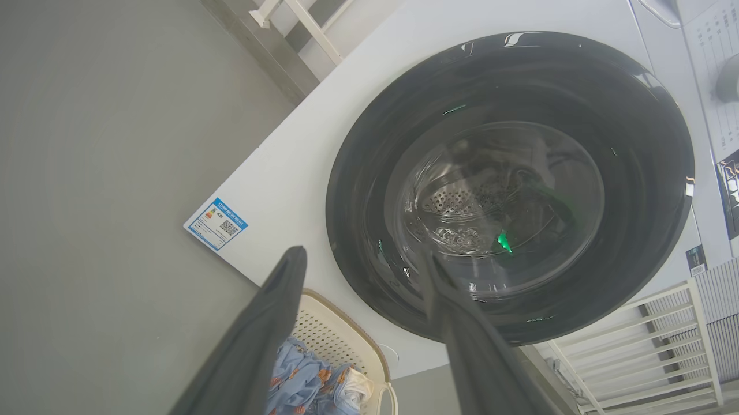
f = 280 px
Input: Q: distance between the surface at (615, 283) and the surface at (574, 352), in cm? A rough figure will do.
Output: 110 cm
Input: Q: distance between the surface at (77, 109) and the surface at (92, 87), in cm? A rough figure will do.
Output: 7 cm
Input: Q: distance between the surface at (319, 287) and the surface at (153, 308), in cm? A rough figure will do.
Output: 25 cm
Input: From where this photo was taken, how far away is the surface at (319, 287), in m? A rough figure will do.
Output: 0.52 m
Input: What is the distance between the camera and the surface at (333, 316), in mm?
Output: 529 mm
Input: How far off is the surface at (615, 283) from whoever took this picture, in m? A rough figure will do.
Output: 0.40 m
